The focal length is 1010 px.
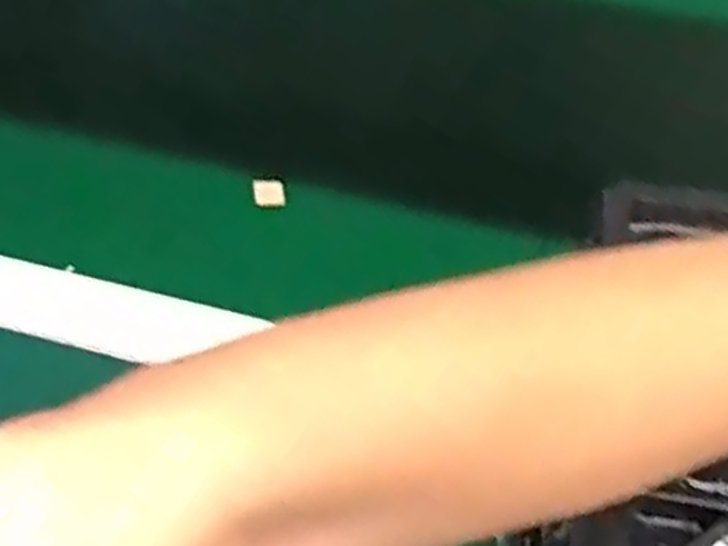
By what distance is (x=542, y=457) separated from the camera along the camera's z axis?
0.808ft

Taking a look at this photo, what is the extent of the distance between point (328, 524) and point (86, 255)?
503mm

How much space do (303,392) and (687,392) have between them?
0.334 ft

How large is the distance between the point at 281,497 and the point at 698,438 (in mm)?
124

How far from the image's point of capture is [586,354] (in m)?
0.241

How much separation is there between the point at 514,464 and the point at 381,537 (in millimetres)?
36

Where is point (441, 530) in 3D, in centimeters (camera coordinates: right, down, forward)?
(1.9, 6.3, 24.8)

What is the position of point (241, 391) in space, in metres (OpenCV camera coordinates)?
(-0.028, 0.027, 0.226)

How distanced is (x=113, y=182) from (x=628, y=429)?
49.0cm

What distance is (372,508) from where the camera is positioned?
22.9cm

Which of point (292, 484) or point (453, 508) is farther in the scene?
point (453, 508)

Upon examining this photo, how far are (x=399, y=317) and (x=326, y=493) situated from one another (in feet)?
0.155

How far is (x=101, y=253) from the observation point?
2.276 feet

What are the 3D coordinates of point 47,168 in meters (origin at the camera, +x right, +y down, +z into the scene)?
(-0.210, -0.069, 0.662)

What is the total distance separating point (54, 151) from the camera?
26.04 inches

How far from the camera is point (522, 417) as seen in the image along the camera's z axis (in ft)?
0.776

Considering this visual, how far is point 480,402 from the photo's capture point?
9.10 inches

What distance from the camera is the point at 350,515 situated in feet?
0.748

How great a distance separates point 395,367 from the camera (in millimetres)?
232
